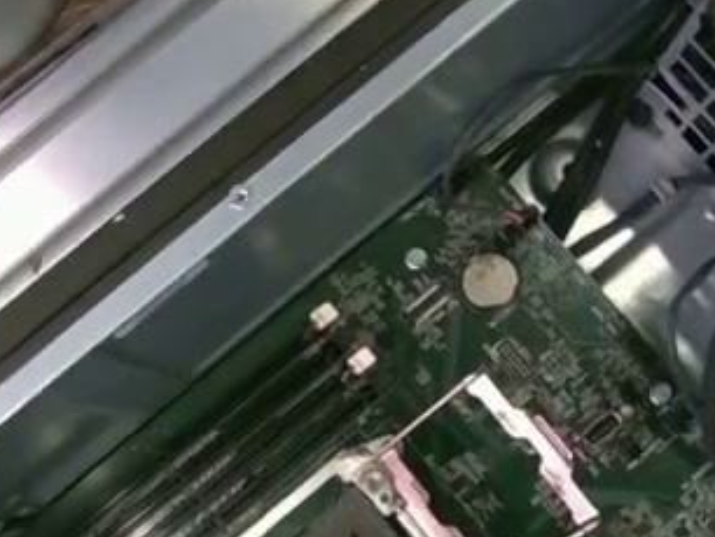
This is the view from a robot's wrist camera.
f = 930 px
| point <192, 38>-the cpu cover located at <501, 472> closer to camera | cpu cover located at <501, 472> |
| depth separation point <8, 423> to point <559, 262> (centimetres) | 14.7 |
| nearer to lens (point <288, 281> / point <43, 96>) | point <288, 281> |
| point <103, 430> depth (centimetres) | 32.2 |
| point <337, 122> camera distance (centimetres) | 19.7 |
